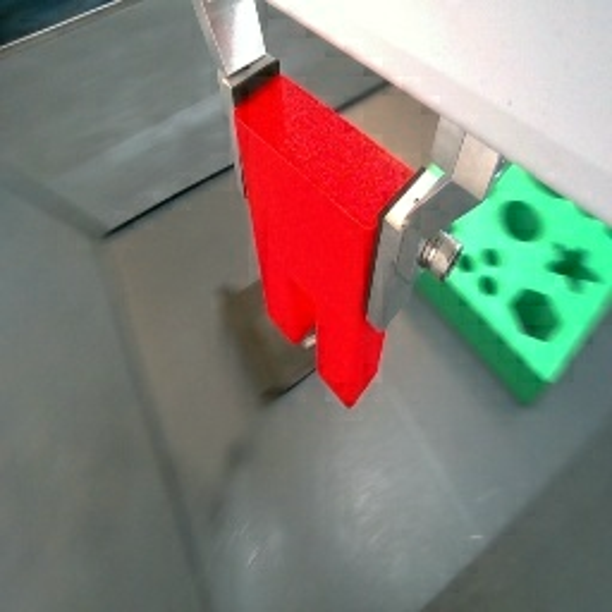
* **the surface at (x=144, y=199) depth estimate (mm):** 543
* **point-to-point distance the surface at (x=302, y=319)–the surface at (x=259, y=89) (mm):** 95
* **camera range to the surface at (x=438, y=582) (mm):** 348
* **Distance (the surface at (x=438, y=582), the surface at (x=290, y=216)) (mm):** 330
